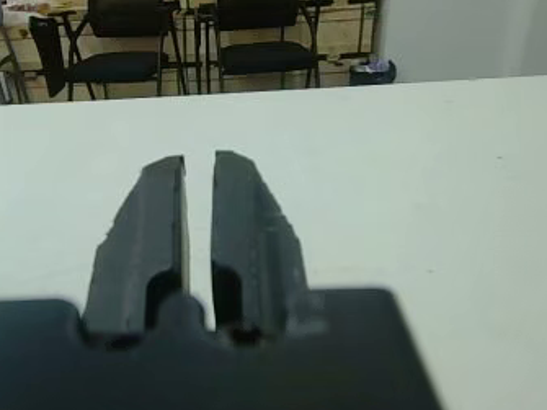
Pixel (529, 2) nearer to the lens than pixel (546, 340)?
no

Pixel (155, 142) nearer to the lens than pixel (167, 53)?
yes

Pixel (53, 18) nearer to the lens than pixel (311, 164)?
no

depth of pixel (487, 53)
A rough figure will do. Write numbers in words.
two hundred thirty-six centimetres

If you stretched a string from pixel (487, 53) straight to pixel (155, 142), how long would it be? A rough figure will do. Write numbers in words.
two hundred twenty-seven centimetres

